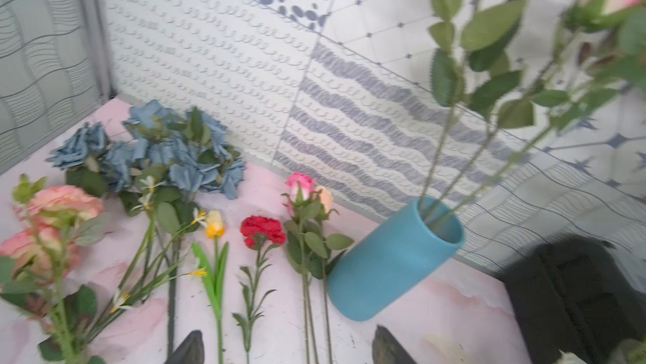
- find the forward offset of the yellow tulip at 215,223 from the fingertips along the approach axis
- About 0.291m.
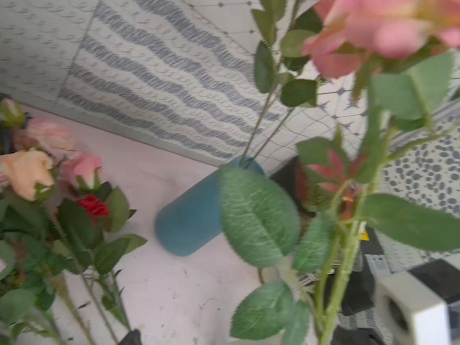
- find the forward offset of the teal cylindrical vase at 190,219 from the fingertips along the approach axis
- About 0.311m.
